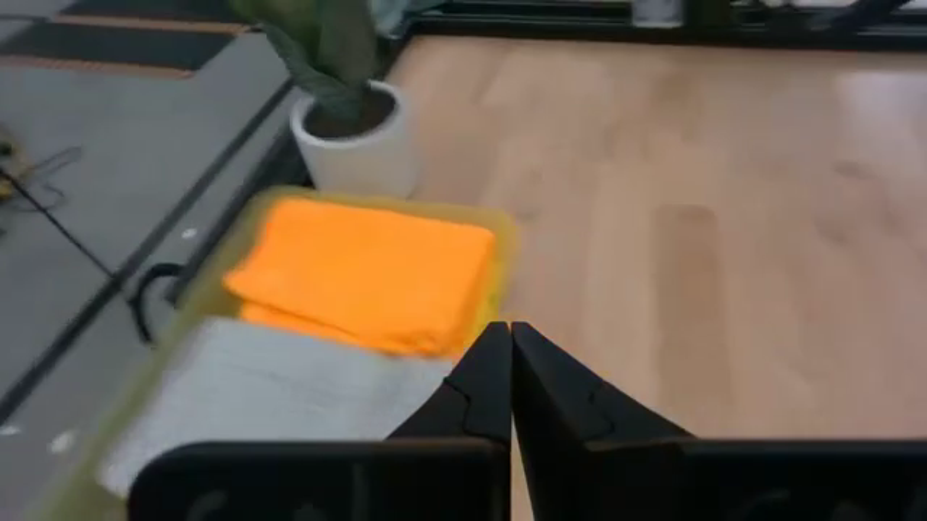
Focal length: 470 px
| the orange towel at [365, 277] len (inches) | 6.0 |
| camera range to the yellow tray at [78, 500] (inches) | 8.9 |
